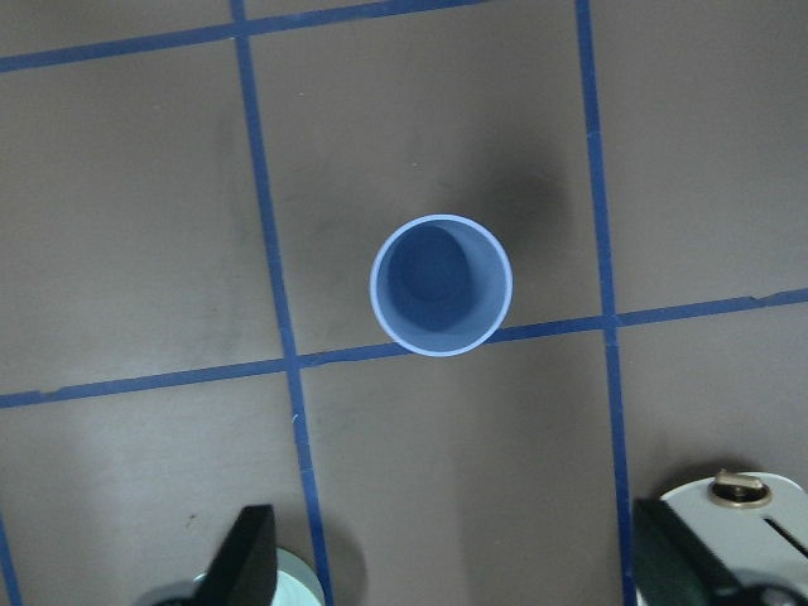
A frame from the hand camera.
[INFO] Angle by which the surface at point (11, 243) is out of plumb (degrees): 90
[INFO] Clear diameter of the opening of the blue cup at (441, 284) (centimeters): 7
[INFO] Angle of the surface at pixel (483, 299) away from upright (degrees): 5
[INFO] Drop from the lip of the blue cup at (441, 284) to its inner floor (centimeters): 10
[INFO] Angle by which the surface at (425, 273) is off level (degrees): 0
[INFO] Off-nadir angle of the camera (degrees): 8
